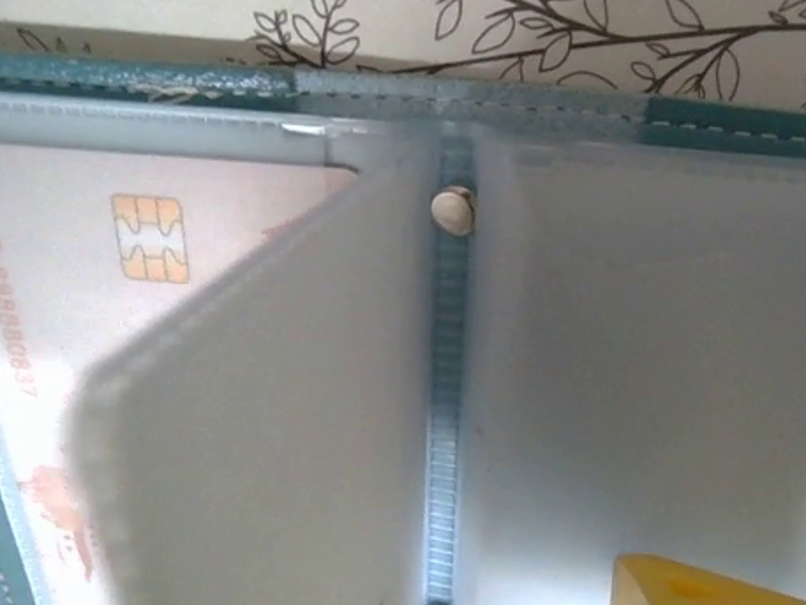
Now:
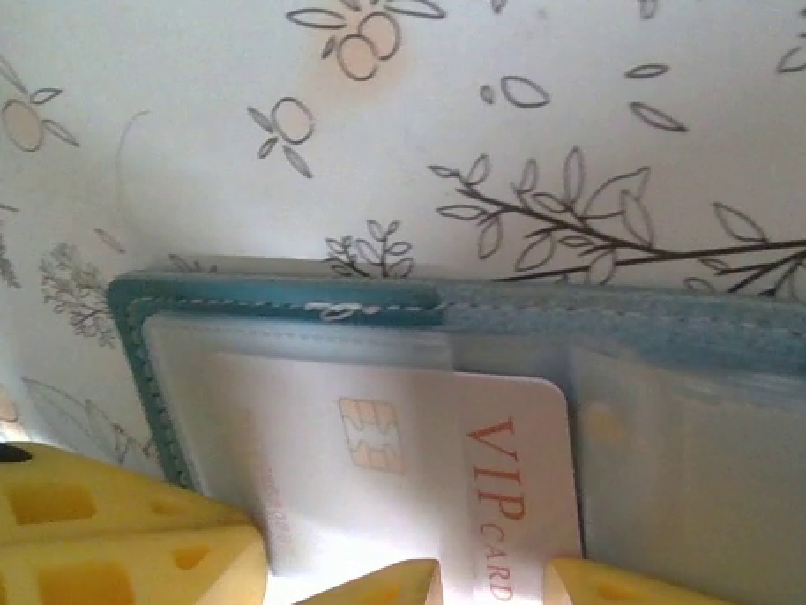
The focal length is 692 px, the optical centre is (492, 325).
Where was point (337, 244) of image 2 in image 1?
[268, 20]
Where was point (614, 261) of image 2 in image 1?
[570, 45]
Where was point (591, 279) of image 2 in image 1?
[545, 62]
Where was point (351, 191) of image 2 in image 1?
out of view
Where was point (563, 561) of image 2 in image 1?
moved
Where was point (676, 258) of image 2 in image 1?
[625, 42]
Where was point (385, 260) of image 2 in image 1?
[325, 40]
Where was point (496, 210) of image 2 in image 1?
out of view
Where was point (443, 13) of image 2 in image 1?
out of view
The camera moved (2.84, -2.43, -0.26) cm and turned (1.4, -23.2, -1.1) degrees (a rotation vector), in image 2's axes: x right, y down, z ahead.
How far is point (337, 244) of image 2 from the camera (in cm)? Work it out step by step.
In image 1: (268, 20)
Lens distortion: small
Without the rotation = (268, 20) rotated by (-1.4, 23.2, 1.1) degrees = (562, 51)
Parallax in x = 562 - 337 = 225 px
Pixels from centre = 562 - 492 = 70 px
Depth = (focal length * move right - pixels from centre * move ahead) / parallax = (692 * 2.84 - 70 * (-0.26)) / 225 = (1965.28 - (-18.2)) / 225 = 1983.48 / 225 = 8.8 cm
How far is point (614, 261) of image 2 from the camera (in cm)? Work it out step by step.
In image 1: (570, 45)
Lens distortion: small
Without the rotation = (570, 45) rotated by (-1.4, 23.2, 1.1) degrees = (889, 31)
Parallax in x = 889 - 614 = 275 px
Pixels from centre = 889 - 492 = 397 px
Depth = (focal length * move right - pixels from centre * move ahead) / parallax = (692 * 2.84 - 397 * (-0.26)) / 275 = (1965.28 - (-103.22)) / 275 = 2068.5 / 275 = 7.5 cm
